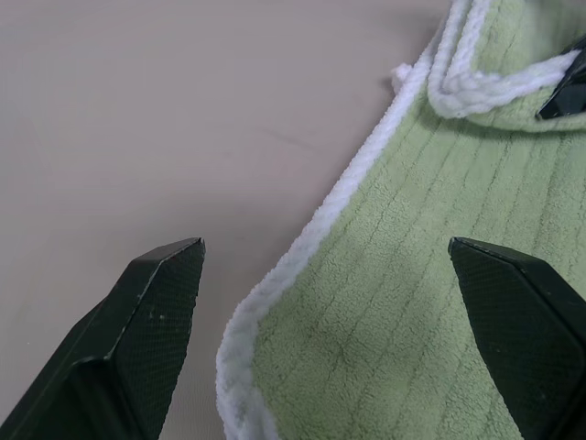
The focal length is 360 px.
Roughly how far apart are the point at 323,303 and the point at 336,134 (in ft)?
0.343

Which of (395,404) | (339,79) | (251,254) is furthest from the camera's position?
(339,79)

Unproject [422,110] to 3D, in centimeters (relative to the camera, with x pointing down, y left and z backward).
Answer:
(-6.0, -7.0, -19.3)

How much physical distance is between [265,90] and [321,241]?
0.125 m

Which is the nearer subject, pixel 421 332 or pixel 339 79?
pixel 421 332

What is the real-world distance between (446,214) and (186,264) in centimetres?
11.7

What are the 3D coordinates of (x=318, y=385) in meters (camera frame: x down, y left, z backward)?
(0.051, -0.008, -0.112)

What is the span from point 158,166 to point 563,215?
195mm

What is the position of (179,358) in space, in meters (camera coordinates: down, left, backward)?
(0.031, 0.026, -0.081)

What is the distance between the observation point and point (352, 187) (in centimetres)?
16.6

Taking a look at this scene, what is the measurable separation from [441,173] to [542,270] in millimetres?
107

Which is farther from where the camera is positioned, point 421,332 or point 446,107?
point 446,107

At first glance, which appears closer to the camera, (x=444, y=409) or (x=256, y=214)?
(x=444, y=409)

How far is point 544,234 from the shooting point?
0.492 feet

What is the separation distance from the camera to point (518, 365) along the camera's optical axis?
0.071 metres

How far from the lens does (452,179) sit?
0.169 m

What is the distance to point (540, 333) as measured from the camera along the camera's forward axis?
65 mm

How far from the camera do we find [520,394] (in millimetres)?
71

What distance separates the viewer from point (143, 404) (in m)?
0.063

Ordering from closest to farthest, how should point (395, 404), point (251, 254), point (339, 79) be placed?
point (395, 404)
point (251, 254)
point (339, 79)

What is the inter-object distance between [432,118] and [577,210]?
79 millimetres

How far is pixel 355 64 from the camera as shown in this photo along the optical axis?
236mm

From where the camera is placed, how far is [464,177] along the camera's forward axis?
169mm
